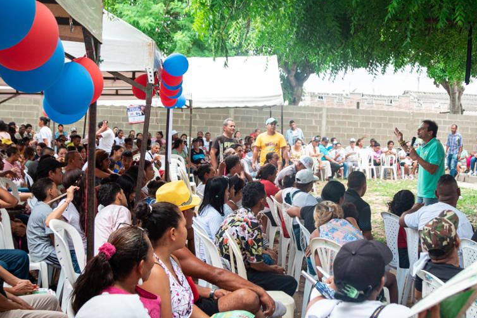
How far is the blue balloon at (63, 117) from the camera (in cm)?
427.0
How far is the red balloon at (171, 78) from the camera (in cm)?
766.8
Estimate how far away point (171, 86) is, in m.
7.832
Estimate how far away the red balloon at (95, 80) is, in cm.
421.5
